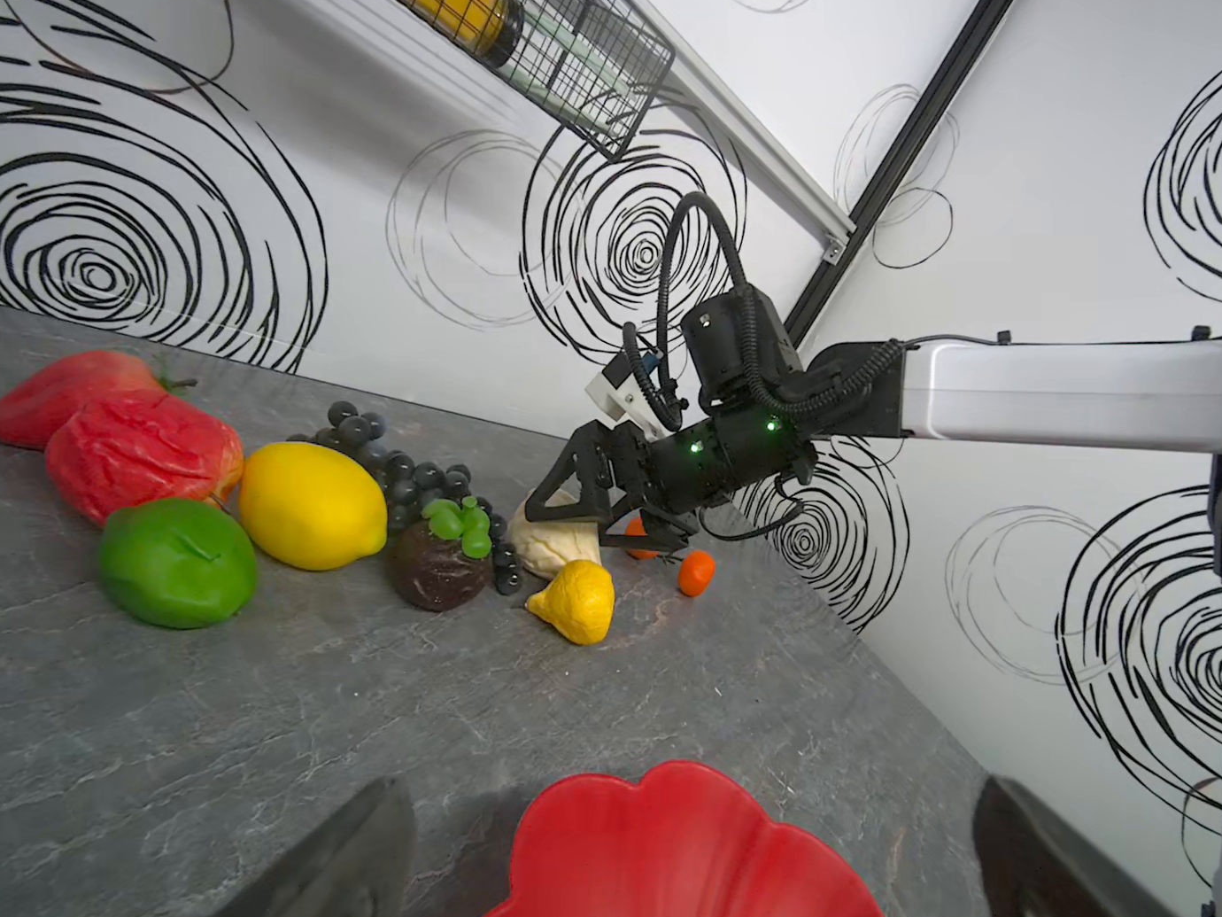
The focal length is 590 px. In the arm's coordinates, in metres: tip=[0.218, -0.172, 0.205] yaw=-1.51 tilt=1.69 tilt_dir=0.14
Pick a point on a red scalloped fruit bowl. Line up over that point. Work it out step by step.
Red scalloped fruit bowl: pixel (662, 885)
Where the gripper would land: below the picture
Offset right in the picture ≈ 0.097 m
Offset up in the picture ≈ 0.151 m
Picture right, in the arm's axes = (cos(yaw), sin(yaw)) = (cos(-1.51), sin(-1.51)) = (0.061, -0.998)
Picture up, in the arm's axes = (-sin(yaw), cos(yaw)) = (0.998, 0.061)
Move = offset right × picture right + offset up × picture up = 0.097 × (0.061, -0.998) + 0.151 × (0.998, 0.061) = (0.157, -0.088) m
New position = tip + move = (0.218, -0.172) + (0.157, -0.088) = (0.375, -0.260) m
Length of the move = √(0.157² + (-0.088)²) = 0.180 m
Lined up to begin with (within 0.02 m)? 0.180 ≥ 0.02, so no
